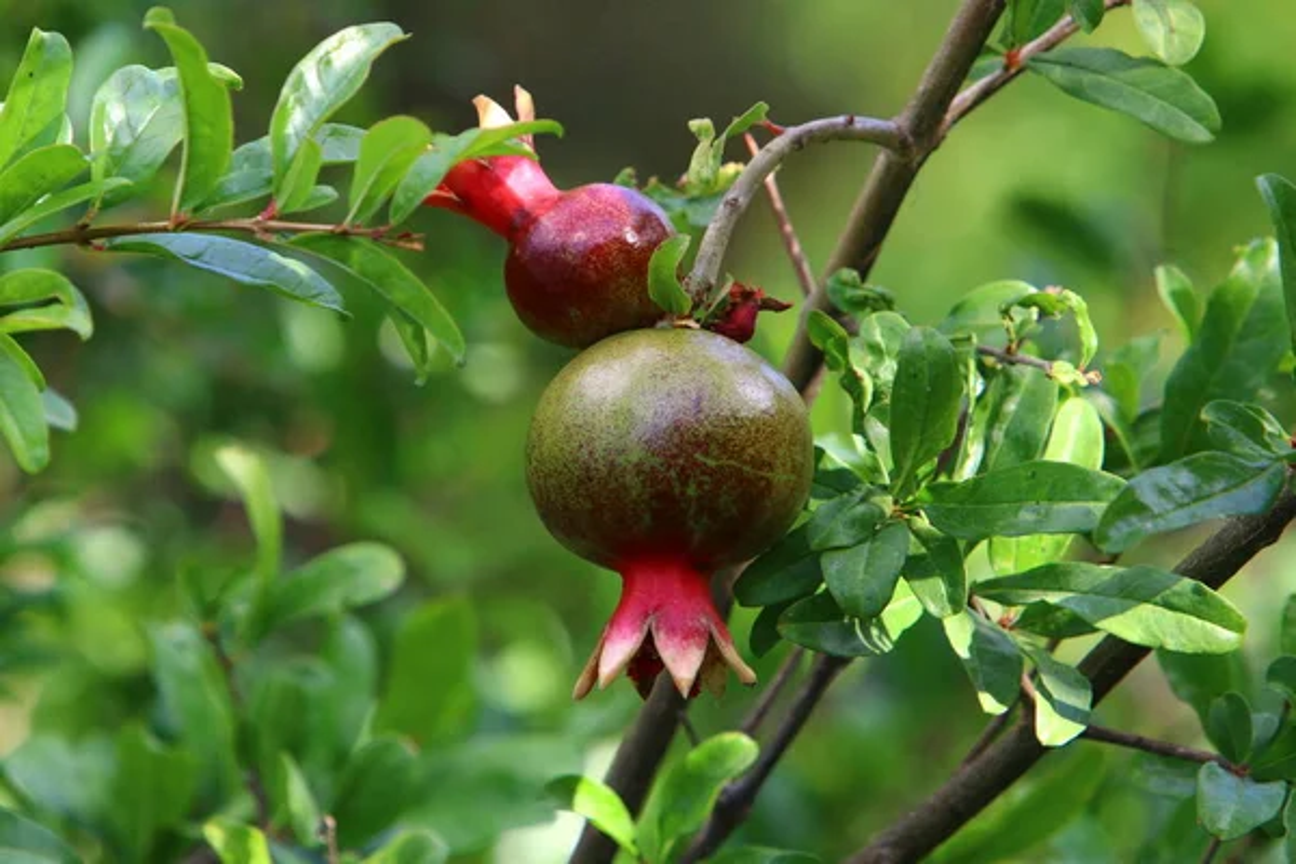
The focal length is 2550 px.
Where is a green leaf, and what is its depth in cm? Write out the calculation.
Location: (1130, 603)
Edge pixels: (977, 584), (1245, 627)
Apparent span = √((1245 - 977)² + (627 - 584)²) = 271 px
Real span ≈ 5.2 cm
Depth = focal length × real span / apparent span = 2550 × 5.2 / 271 = 48.9 cm
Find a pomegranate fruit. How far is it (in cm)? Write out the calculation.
Location: (666, 489)
Edge pixels: (644, 692), (675, 329)
Apparent span = √((675 - 644)² + (692 - 329)²) = 364 px
Real span ≈ 6.9 cm
Depth = focal length × real span / apparent span = 2550 × 6.9 / 364 = 48.3 cm
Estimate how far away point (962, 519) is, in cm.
50.1
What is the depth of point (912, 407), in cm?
49.7
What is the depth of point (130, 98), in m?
0.52
